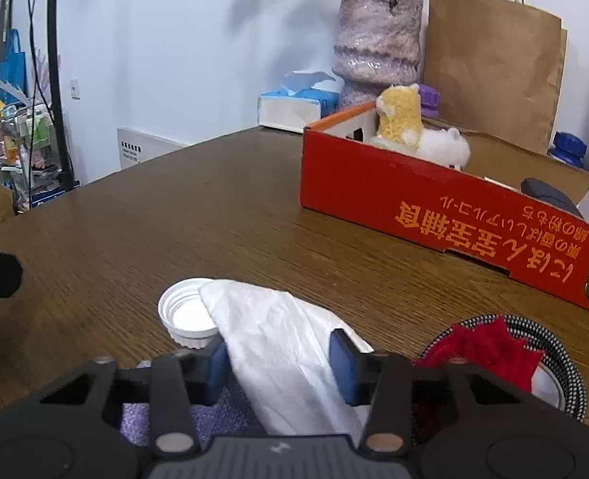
Camera distance of the spot at pixel (524, 240) in m? No need to be exact. Approximately 0.22 meters
depth from camera for the spot at pixel (271, 387)
Report lengths in m. No need to be exact. Approximately 0.11 meters
How much distance separates the camera from the spot at pixel (26, 117) in m? No need to be exact. Approximately 1.12 meters
Tell me the distance between the camera and the spot at pixel (146, 245). Report lengths in m. No need to be exact. Approximately 0.25 meters
What's the z-distance of the spot at pixel (468, 134) from the camera in m? No need to be exact. Approximately 0.40 meters
Pick the farther one: the spot at pixel (84, 181) or the spot at pixel (66, 205). The spot at pixel (84, 181)
